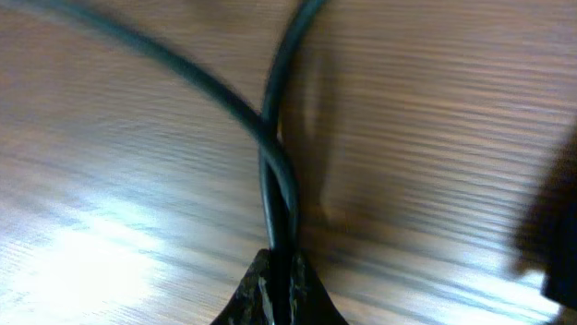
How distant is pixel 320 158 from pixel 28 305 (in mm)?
158

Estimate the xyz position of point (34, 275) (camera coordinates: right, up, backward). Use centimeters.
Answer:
(-11.8, -5.3, -13.6)

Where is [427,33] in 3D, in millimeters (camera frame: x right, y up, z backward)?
(38, 35, -81)

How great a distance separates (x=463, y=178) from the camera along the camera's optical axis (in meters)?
0.084

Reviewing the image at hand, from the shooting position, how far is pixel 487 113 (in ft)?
0.263

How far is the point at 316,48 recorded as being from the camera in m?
0.089

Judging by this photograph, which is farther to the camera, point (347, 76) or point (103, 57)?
point (103, 57)

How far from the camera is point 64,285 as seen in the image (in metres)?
0.132

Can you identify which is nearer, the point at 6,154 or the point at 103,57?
the point at 103,57

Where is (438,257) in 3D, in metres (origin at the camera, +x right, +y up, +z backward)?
(0.044, -0.028, -0.088)

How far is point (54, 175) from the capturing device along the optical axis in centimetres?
12.4

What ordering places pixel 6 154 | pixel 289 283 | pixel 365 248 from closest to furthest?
pixel 289 283
pixel 365 248
pixel 6 154

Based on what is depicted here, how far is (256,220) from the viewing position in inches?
4.01

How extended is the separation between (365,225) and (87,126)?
111mm

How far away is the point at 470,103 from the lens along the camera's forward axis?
0.081 meters

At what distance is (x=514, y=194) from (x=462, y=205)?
1.3 cm

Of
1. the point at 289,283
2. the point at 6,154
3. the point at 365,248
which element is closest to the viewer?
the point at 289,283

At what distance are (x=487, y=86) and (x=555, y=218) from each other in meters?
0.039

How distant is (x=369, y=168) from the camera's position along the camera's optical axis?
9.0 cm

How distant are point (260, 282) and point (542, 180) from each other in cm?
7.7

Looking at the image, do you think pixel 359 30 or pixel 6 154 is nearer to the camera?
pixel 359 30

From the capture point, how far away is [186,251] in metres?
0.111
